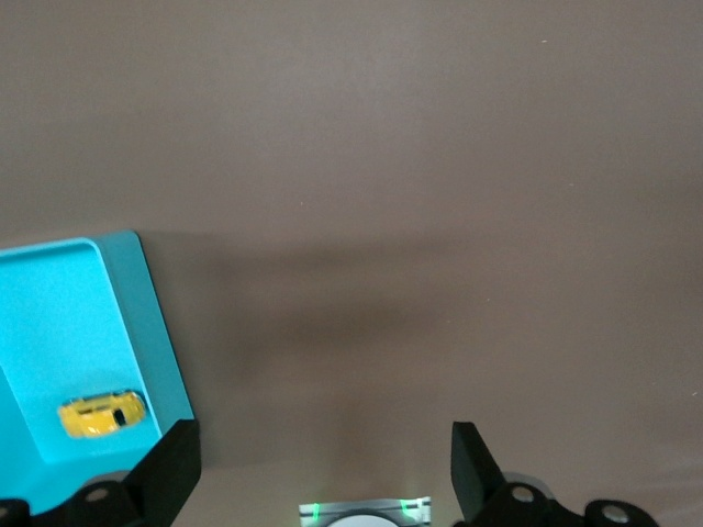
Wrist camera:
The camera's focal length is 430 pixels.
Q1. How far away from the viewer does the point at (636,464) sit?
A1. About 63 cm from the camera.

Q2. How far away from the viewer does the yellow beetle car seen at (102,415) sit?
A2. About 54 cm from the camera.

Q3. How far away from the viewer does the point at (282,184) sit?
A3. About 50 cm from the camera.

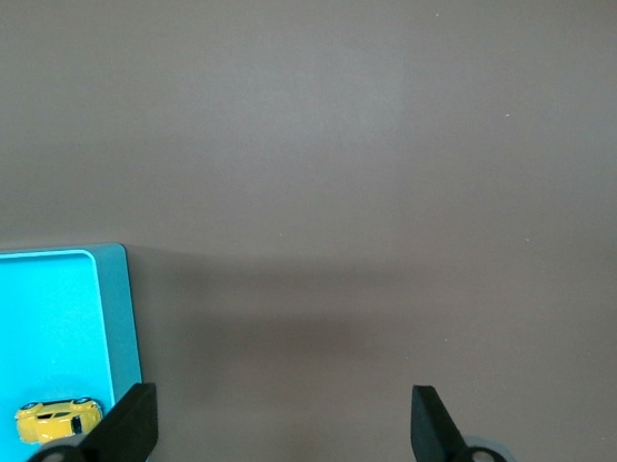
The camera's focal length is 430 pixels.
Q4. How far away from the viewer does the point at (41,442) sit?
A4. About 56 cm from the camera.

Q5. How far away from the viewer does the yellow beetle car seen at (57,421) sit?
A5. About 55 cm from the camera.

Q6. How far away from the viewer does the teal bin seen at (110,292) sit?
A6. About 50 cm from the camera.

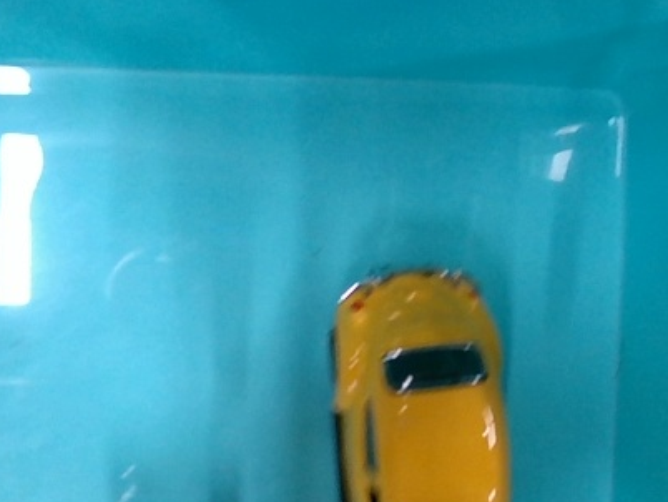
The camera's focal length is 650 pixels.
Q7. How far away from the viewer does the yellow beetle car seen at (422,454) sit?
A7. About 14 cm from the camera.

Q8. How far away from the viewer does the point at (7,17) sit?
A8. About 14 cm from the camera.

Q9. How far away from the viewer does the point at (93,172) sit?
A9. About 17 cm from the camera.

